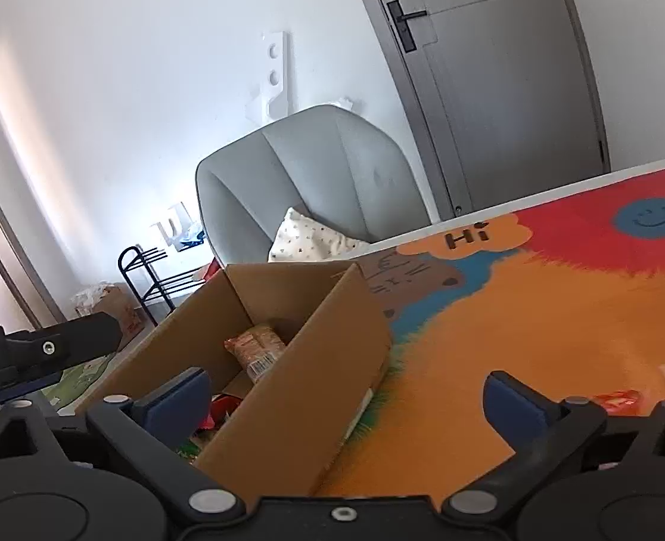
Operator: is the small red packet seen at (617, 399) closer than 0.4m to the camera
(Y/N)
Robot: Y
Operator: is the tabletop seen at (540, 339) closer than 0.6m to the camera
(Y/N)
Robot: Y
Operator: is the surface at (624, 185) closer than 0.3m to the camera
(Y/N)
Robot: N
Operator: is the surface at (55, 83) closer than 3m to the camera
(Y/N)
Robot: Y
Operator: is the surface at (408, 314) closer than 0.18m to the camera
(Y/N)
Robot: N
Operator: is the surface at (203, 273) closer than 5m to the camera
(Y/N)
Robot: Y
